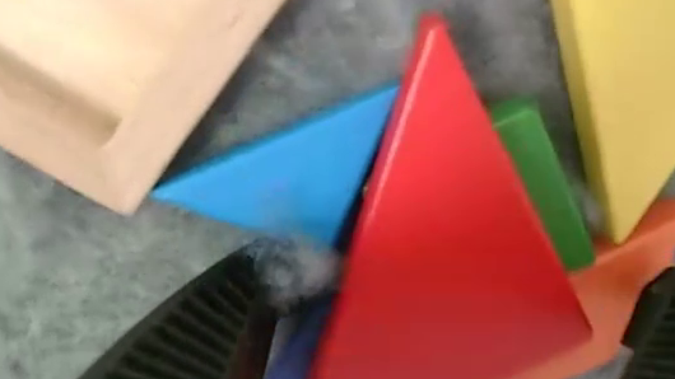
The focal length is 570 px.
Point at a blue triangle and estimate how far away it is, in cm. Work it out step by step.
Location: (284, 182)
Opposite edges: (272, 135), (321, 248)
Size in pixels = sqrt((321 - 272)^2 + (248 - 135)^2) = 123 px
Real size: about 2.3 cm
Distance = focal length * real size / size in pixels = 570 * 2.3 / 123 = 10.7 cm
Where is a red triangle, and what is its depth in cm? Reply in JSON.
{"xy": [456, 266], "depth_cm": 10.0}
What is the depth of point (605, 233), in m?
0.12
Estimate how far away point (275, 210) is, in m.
0.10
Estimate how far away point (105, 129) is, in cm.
9.9
